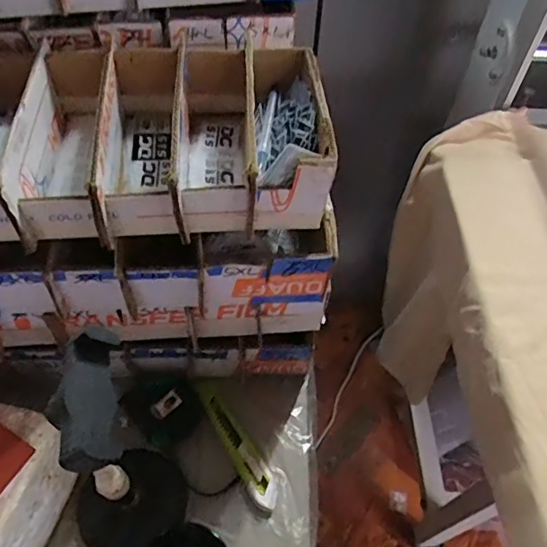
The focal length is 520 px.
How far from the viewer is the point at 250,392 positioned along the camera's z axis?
0.631 m

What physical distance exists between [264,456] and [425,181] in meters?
0.410

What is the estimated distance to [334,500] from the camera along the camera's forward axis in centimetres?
130.6

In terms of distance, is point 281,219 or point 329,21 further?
point 329,21

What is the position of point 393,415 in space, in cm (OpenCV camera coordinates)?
(32.3, 38.3, 139.9)

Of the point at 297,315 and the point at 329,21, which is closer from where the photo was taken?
the point at 297,315

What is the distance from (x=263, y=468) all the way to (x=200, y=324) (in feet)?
0.561

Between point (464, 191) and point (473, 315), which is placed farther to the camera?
point (464, 191)

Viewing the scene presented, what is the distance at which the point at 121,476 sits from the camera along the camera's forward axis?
0.445 m

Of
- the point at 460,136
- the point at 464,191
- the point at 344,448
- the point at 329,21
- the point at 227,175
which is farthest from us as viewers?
the point at 344,448

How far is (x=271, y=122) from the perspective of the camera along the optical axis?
44.7cm

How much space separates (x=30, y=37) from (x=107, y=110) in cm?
12.4

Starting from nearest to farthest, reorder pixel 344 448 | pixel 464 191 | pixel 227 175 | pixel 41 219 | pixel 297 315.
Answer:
pixel 41 219, pixel 227 175, pixel 297 315, pixel 464 191, pixel 344 448

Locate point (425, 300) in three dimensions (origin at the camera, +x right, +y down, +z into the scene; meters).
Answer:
(0.207, 0.037, 0.707)

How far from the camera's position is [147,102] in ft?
1.599

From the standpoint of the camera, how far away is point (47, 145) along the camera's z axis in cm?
46.5

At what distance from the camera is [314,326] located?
0.566 m

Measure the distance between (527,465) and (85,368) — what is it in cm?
37.6

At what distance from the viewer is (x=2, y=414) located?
476 millimetres

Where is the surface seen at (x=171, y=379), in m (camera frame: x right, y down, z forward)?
(-0.122, 0.127, 0.619)

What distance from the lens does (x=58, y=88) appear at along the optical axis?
18.77 inches

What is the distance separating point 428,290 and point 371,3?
0.548 m

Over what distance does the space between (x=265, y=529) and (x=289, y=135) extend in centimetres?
39.4
